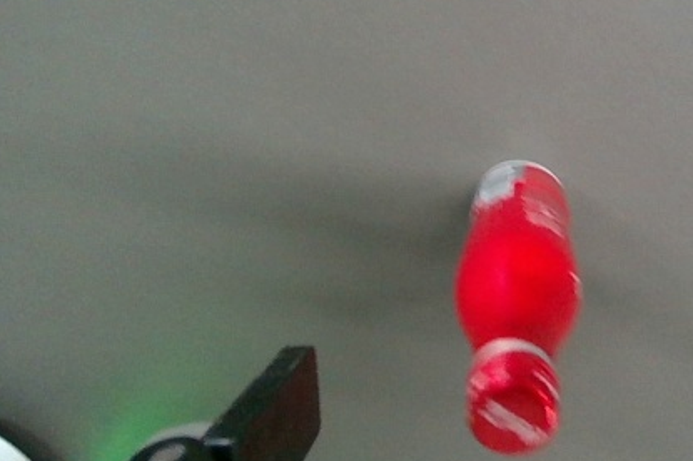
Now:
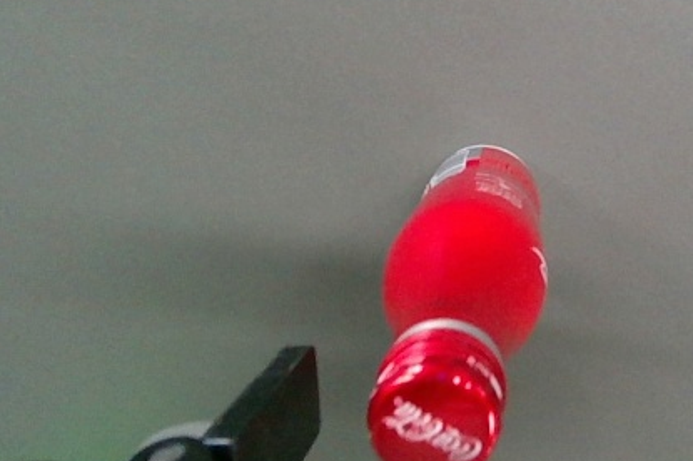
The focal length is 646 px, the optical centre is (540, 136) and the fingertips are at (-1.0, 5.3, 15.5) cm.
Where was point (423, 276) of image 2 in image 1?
[492, 301]
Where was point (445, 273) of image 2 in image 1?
[509, 300]
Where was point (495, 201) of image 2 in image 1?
[542, 232]
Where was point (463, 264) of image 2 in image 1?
[521, 293]
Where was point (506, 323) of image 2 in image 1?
[552, 333]
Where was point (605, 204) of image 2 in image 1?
[621, 215]
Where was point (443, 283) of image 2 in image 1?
[509, 308]
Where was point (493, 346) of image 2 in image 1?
[548, 359]
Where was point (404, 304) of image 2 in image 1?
[479, 323]
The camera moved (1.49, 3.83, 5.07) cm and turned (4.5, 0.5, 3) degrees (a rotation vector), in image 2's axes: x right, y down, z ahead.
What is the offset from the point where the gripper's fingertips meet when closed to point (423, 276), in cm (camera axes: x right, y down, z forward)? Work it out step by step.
Same point in image 1: (492, 301)
Lens distortion: small
With the camera's turn undone = (492, 301) rotated by (-4.5, -0.5, -3) degrees = (495, 359)
Shift in y = 359 - 276 = 83 px
Pixels from centre = 359 - 136 = 223 px
Depth = (focal length * move down - pixels from centre * move ahead) / shift = (646 * 3.83 - 223 * 5.07) / 83 = (2474.18 - 1130.61) / 83 = 1343.57 / 83 = 16.2 cm
Right of the camera = (x - centre x) * depth / focal length = (423 - 540) * 16.2 / 646 = -2.9 cm
Down from the camera = (y - centre y) * depth / focal length = (276 - 136) * 16.2 / 646 = 3.5 cm
Offset = (right, down, depth) - fingertips = (-2.9, 3.5, 16.2) - (-1.0, 5.3, 15.5) = (-1.9, -1.8, 0.7) cm
Would closing now pinch that exact spot? maybe
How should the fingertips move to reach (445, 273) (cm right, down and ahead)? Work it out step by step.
Same point in image 1: (509, 300)
Lens distortion: small
With the camera's turn undone = (509, 300) rotated by (-4.5, -0.5, -3) degrees = (513, 357)
Shift in y = 357 - 273 = 84 px
Pixels from centre = 357 - 136 = 221 px
Depth = (focal length * move down - pixels from centre * move ahead) / shift = (646 * 3.83 - 221 * 5.07) / 84 = (2474.18 - 1120.47) / 84 = 1353.71 / 84 = 16.1 cm
Right of the camera = (x - centre x) * depth / focal length = (445 - 540) * 16.1 / 646 = -2.4 cm
Down from the camera = (y - centre y) * depth / focal length = (273 - 136) * 16.1 / 646 = 3.4 cm
Offset = (right, down, depth) - fingertips = (-2.4, 3.4, 16.1) - (-1.0, 5.3, 15.5) = (-1.4, -1.9, 0.6) cm
Would closing now pinch that exact spot? no
